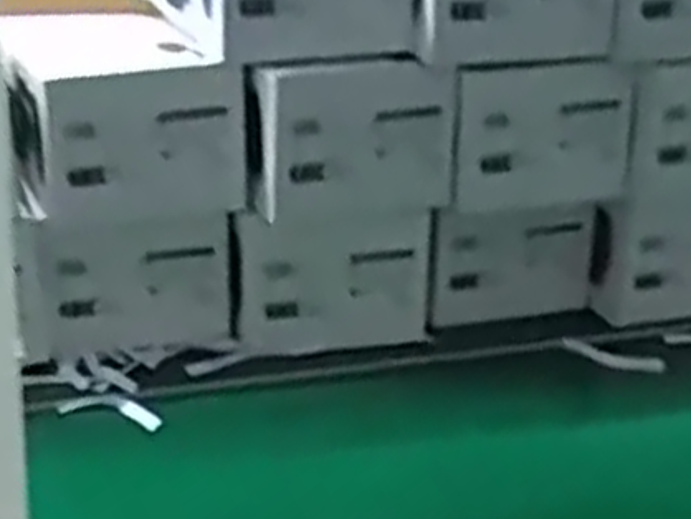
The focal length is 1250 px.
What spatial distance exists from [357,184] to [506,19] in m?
0.163

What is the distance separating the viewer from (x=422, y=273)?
102.3 centimetres

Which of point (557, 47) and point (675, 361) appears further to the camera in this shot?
point (675, 361)

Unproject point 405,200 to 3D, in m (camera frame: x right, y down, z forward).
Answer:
(0.047, -0.046, 0.986)

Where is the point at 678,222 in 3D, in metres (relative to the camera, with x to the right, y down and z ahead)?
(0.278, -0.031, 1.072)

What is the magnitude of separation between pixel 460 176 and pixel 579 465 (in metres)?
0.311

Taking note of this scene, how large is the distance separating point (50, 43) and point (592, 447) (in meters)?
0.579

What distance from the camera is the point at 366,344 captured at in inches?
39.85

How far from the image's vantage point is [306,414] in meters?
1.023

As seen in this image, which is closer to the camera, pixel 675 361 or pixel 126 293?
pixel 126 293

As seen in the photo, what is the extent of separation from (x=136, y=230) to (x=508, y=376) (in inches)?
13.34

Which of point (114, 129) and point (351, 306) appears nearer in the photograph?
point (114, 129)

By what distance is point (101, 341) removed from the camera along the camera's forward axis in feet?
3.157

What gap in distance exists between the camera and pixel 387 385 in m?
1.033

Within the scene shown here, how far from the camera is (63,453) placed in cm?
91.2

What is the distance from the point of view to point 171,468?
0.973m

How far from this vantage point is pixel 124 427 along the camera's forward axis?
91.9 cm

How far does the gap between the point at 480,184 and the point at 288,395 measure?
228mm

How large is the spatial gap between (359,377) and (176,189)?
223 mm

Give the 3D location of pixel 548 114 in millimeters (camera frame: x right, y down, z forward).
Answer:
(157, -112, 993)

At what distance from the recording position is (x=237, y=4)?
2.928ft
